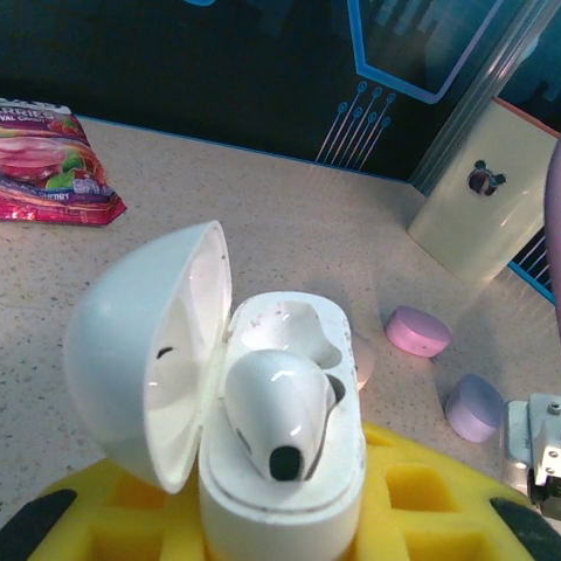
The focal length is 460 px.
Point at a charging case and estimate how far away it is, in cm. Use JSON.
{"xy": [153, 341], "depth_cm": 4.9}
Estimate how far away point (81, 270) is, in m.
0.309
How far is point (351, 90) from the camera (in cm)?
70.4
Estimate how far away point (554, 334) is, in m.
0.592
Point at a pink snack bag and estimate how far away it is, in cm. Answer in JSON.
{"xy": [6, 158], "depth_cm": 32.3}
